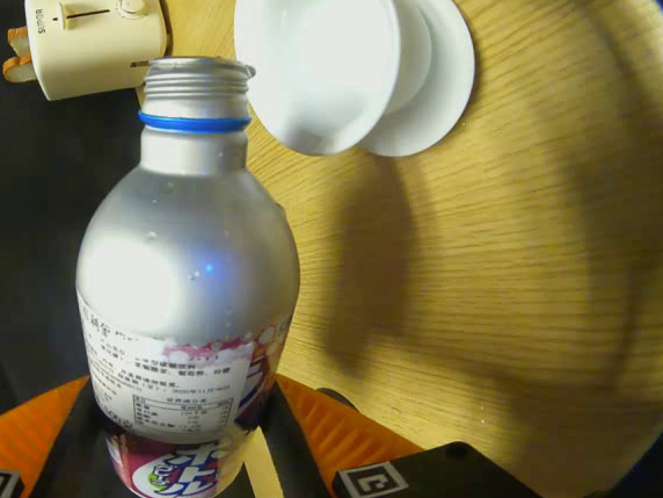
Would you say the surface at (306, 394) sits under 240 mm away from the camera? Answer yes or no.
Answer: yes
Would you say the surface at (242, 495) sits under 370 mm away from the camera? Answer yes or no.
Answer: no
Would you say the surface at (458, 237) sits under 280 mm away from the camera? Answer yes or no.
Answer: yes
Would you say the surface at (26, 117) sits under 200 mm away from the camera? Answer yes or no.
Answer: no
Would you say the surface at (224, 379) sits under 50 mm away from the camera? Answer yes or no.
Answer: no
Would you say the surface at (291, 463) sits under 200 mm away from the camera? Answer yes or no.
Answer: yes
